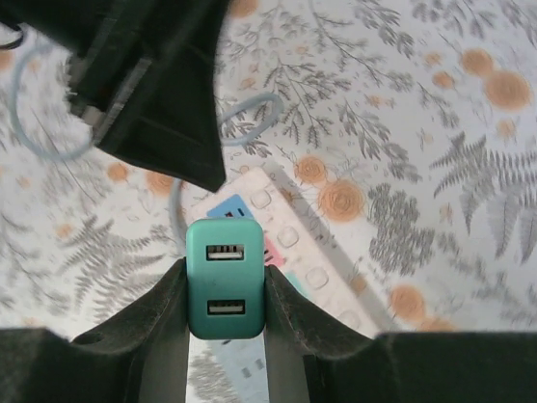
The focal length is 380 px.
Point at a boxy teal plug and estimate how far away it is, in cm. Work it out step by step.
Position in the image: (224, 257)
Edges: (224, 218), (226, 337)
Size in the image = √((226 - 224)² + (337 - 218)²) = 119 px
Actual size ≈ 3.9 cm
Depth = focal length · actual size / size in the image = 380 · 3.9 / 119 = 12.5 cm
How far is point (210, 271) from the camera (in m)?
0.123
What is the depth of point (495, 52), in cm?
37.6
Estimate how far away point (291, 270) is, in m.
0.316
